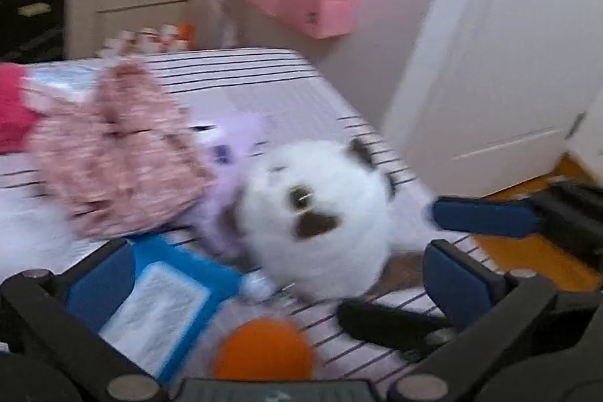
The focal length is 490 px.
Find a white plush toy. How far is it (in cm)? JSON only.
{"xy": [314, 224], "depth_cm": 20.4}
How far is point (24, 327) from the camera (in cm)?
7.4
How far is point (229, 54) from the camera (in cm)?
42.8
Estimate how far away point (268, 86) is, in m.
0.402
